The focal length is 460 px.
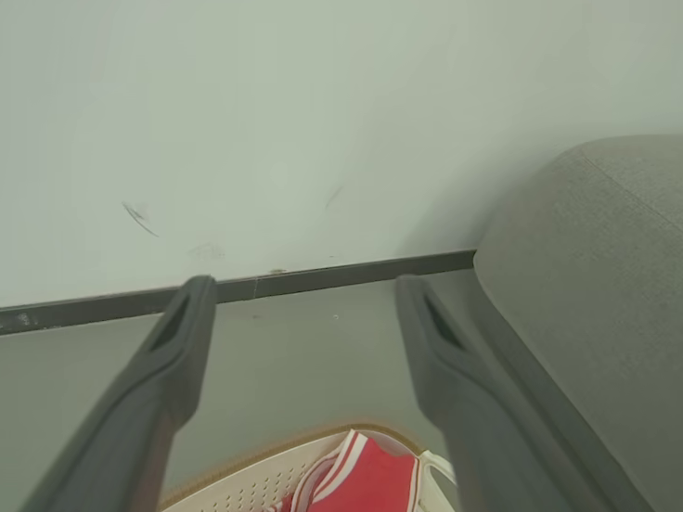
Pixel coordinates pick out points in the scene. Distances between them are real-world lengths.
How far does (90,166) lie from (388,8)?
1.133 feet

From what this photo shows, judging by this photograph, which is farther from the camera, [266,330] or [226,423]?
[266,330]

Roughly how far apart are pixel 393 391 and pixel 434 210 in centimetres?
27.1

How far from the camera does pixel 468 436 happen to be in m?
0.071

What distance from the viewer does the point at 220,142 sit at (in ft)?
1.587

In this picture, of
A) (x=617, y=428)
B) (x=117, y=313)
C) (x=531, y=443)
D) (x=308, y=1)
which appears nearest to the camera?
(x=531, y=443)

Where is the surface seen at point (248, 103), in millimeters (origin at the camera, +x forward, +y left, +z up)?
(464, 98, 160)

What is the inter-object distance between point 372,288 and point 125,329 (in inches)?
14.71

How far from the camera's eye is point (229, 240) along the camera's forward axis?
0.591 m

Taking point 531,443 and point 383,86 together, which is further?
point 383,86

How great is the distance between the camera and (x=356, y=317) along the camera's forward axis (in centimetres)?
69.8

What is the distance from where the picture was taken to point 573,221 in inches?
19.93

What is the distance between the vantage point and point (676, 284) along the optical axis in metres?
0.425

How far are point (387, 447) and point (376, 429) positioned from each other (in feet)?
0.064

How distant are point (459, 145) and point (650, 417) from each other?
370 mm

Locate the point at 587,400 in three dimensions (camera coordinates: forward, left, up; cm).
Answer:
(51.1, -26.5, -15.6)

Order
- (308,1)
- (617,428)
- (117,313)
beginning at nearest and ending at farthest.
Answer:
(308,1), (617,428), (117,313)

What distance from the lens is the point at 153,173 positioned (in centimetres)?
48.1

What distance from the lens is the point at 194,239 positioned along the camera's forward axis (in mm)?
568

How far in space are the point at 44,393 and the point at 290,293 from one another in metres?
0.344

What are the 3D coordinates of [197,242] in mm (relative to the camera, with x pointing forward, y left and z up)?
(573, 185, 17)

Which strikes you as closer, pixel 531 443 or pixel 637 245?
pixel 531 443

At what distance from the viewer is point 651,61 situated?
0.626 m
